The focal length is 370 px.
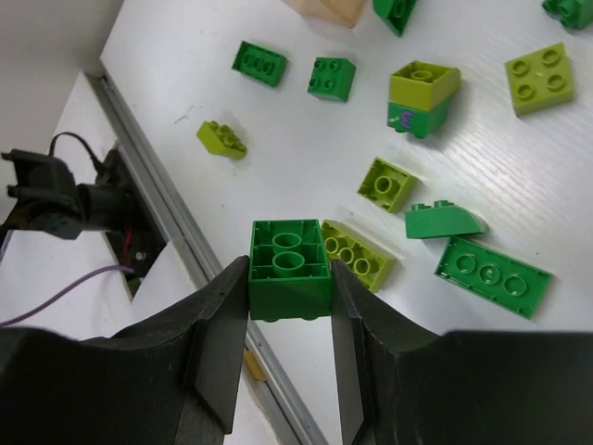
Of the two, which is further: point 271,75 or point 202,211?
point 202,211

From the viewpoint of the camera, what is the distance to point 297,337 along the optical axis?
13.31 inches

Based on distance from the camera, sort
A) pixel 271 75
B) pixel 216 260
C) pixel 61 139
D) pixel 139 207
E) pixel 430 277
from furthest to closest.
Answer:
pixel 61 139, pixel 139 207, pixel 216 260, pixel 271 75, pixel 430 277

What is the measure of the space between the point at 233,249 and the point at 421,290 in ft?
0.67

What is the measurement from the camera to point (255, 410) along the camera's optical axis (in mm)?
356

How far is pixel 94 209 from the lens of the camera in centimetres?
44.8

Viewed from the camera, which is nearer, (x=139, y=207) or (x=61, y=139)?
(x=139, y=207)

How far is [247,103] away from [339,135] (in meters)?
0.12

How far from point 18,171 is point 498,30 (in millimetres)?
466

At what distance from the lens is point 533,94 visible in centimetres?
22.0

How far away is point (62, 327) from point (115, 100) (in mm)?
403

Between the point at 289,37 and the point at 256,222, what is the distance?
26.6 cm

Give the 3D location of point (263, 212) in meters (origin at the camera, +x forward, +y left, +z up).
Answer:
(0.370, 0.042, 0.007)

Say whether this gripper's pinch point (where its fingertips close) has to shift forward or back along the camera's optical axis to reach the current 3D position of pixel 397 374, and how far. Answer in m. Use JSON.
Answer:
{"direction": "back", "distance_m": 0.101}

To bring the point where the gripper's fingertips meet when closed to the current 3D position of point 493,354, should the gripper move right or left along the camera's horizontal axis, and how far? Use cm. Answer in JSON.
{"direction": "right", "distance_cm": 2.3}

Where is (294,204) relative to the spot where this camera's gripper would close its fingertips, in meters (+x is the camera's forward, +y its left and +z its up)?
(0.199, 0.004, 0.034)

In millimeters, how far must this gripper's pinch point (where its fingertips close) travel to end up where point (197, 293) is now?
52

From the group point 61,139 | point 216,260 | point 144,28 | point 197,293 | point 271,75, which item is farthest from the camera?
point 61,139

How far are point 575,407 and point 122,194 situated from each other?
0.54 m

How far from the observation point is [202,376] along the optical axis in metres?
0.08

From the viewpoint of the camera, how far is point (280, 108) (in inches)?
14.32

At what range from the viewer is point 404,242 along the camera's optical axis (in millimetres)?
283

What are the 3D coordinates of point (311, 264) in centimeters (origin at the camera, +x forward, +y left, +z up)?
(14.1, -0.3, -1.7)

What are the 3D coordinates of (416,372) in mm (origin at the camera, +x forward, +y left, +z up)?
(43, -13, -18)

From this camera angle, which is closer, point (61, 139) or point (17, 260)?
point (61, 139)

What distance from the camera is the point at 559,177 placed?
226 millimetres

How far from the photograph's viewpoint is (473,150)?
0.842 ft
